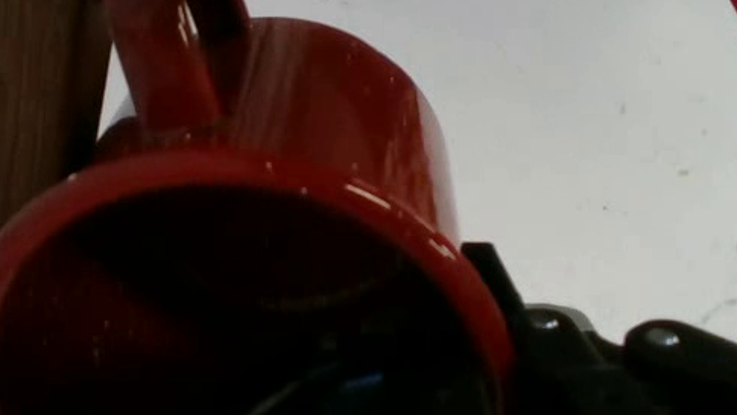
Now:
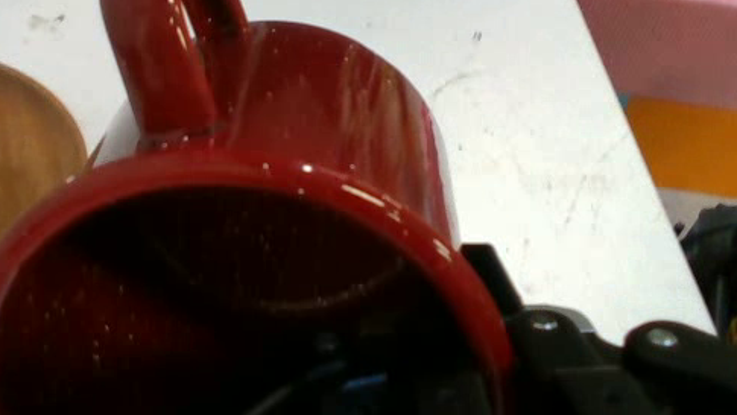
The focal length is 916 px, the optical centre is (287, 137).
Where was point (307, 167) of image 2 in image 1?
moved
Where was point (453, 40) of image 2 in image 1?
[713, 248]
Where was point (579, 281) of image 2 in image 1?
out of view
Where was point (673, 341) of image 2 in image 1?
on the gripper
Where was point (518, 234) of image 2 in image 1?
out of view
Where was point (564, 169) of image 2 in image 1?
out of view
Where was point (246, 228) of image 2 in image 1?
moved
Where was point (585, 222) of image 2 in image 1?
out of view
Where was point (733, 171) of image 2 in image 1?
out of view
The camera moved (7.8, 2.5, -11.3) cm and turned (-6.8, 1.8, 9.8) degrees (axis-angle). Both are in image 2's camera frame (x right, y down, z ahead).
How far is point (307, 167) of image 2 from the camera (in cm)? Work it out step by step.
Same point in image 1: it moved, so can't triangulate
Estimated depth ≈ 12.6 cm
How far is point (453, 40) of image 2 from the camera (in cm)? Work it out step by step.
Same point in image 1: (713, 248)
Lens distortion: small
With the camera's turn undone = (713, 248) rotated by (6.8, -1.8, -9.8) degrees = (681, 68)
Disparity in x = 681 - 453 = 228 px
Pixels from centre = 681 - 287 = 394 px
Depth = (focal length · move right - pixels from centre · move ahead) / disparity = (916 · 7.8 - 394 · (-11.3)) / 228 = (7144.8 - (-4452.2)) / 228 = 11597 / 228 = 50.9 cm
